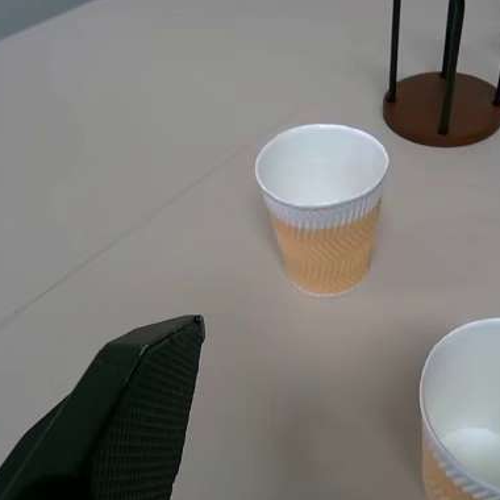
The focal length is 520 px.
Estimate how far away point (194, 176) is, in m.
0.416
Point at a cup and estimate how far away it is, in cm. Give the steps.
Pixel: (317, 173)
Edge pixels: (300, 288), (328, 125)
Span in pixels = √((328 - 300)² + (288 - 125)²) = 165 px
True span ≈ 9.7 cm
Depth = focal length × true span / span in pixels = 520 × 9.7 / 165 = 30.6 cm
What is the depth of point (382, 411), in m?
0.275
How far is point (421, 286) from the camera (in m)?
0.327
